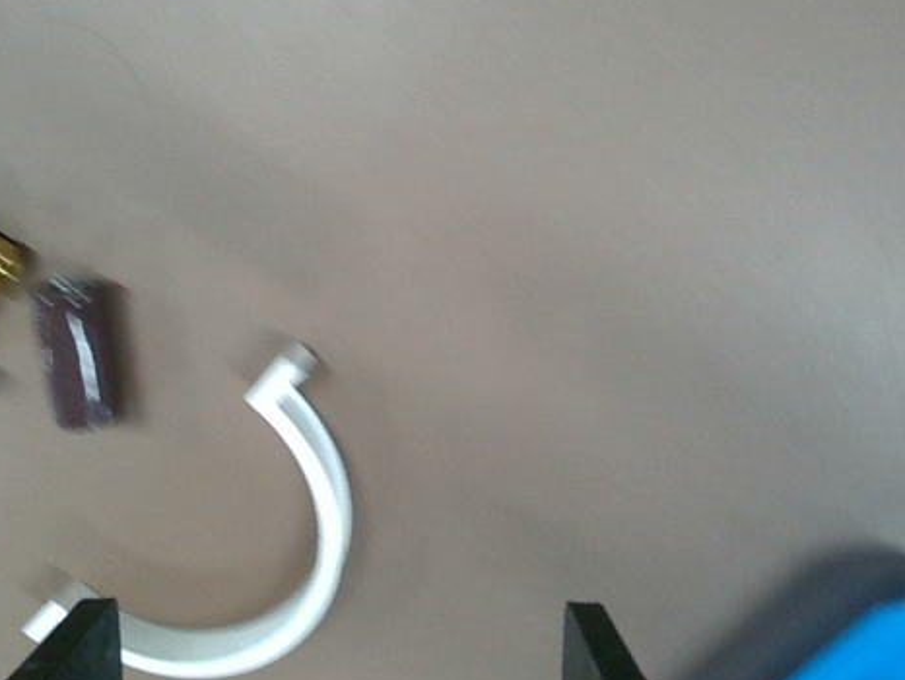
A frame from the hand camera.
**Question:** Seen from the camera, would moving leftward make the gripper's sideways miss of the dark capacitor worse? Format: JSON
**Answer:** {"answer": "no"}

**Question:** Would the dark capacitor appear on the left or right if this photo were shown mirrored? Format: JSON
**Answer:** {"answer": "right"}

